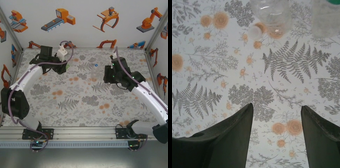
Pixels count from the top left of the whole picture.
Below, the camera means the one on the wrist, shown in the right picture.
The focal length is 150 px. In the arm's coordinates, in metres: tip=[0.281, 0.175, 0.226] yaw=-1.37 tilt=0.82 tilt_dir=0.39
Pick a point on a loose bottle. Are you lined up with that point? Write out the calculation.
Loose bottle: at (270, 12)
Where the gripper would land if lowered vertically: (296, 90)
Error right in the picture ≈ -0.033 m
Error up in the picture ≈ 0.135 m
Picture right, in the arm's axes = (cos(yaw), sin(yaw)) = (cos(-1.37), sin(-1.37)) = (0.199, -0.980)
Picture up, in the arm's axes = (-sin(yaw), cos(yaw)) = (0.980, 0.199)
Move = error right * picture right + error up * picture up = -0.033 * (0.199, -0.980) + 0.135 * (0.980, 0.199) = (0.126, 0.059) m
Goal = tip + move = (0.281, 0.175) + (0.126, 0.059) = (0.407, 0.234) m
Length of the move = sqrt(0.126^2 + 0.059^2) = 0.139 m
Lined up (within 0.02 m)? 0.139 >= 0.02, so no
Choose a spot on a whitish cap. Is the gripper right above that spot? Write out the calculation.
Whitish cap: at (255, 31)
Where the gripper would land if lowered vertically: (296, 90)
Error right in the picture ≈ -0.098 m
Error up in the picture ≈ 0.141 m
Picture right, in the arm's axes = (cos(yaw), sin(yaw)) = (cos(-1.37), sin(-1.37)) = (0.199, -0.980)
Picture up, in the arm's axes = (-sin(yaw), cos(yaw)) = (0.980, 0.199)
Move = error right * picture right + error up * picture up = -0.098 * (0.199, -0.980) + 0.141 * (0.980, 0.199) = (0.119, 0.124) m
Goal = tip + move = (0.281, 0.175) + (0.119, 0.124) = (0.400, 0.299) m
Length of the move = sqrt(0.119^2 + 0.124^2) = 0.172 m
Lined up (within 0.02 m)? 0.172 >= 0.02, so no
